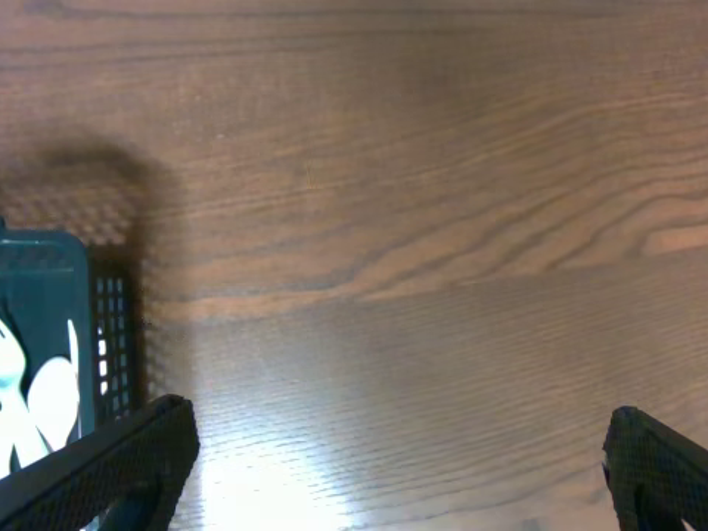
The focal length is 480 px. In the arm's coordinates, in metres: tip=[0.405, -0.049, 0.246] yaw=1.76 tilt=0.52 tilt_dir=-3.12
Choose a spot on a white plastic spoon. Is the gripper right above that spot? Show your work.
White plastic spoon: at (52, 393)
Where the gripper would land: (363, 340)
Gap right in the image ≈ -0.208 m
Gap up in the image ≈ -0.034 m
Image right, in the arm's axes = (cos(yaw), sin(yaw)) = (cos(1.76), sin(1.76)) = (-0.188, 0.982)
Image up, in the arm's axes = (-sin(yaw), cos(yaw)) = (-0.982, -0.188)
Move = gap right * image right + gap up * image up = -0.208 * (-0.188, 0.982) + (-0.034) * (-0.982, -0.188) = (0.072, -0.198) m
Target = tip + move = (0.405, -0.049) + (0.072, -0.198) = (0.477, -0.247) m
Length of the move = sqrt(0.072^2 + (-0.198)^2) = 0.211 m
Lined up (within 0.02 m)? 0.211 >= 0.02, so no
